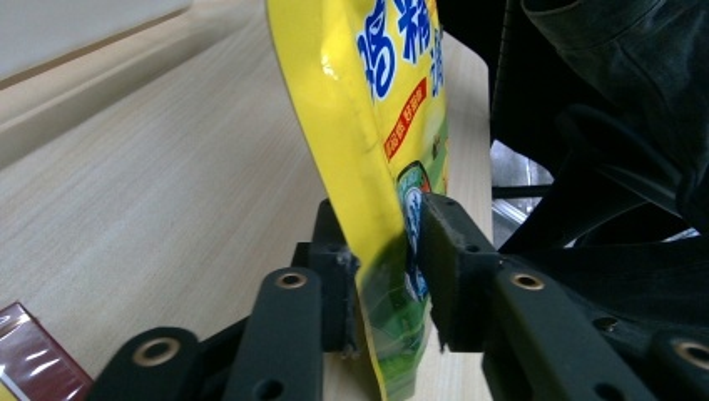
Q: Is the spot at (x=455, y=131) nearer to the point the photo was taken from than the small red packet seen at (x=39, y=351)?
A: no
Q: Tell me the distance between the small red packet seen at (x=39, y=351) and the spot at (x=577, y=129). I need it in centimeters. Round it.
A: They're about 42 centimeters apart.
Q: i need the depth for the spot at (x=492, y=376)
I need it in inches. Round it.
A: Around 3 inches.
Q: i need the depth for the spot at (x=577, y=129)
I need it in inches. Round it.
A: Its depth is about 14 inches.
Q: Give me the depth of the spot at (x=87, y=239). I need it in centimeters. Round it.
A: Depth: 13 centimeters.
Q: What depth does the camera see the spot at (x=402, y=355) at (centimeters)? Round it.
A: That's 12 centimeters.
